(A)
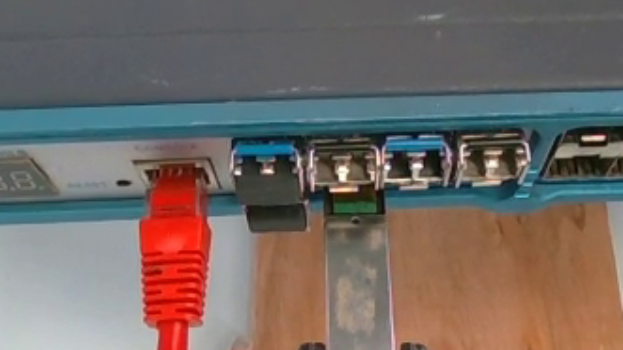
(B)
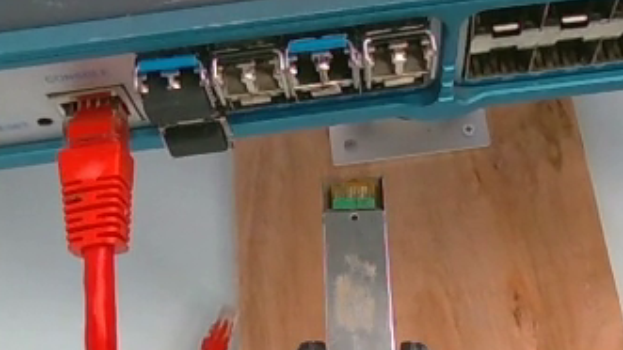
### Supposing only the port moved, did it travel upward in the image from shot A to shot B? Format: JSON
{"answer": "yes"}

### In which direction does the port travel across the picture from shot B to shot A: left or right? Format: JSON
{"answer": "right"}

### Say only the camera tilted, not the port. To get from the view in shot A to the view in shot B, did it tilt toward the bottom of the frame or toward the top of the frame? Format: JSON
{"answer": "toward the bottom of the frame"}

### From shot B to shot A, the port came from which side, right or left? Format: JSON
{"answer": "left"}

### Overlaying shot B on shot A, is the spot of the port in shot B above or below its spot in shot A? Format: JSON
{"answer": "above"}

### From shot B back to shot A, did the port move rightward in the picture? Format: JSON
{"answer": "yes"}

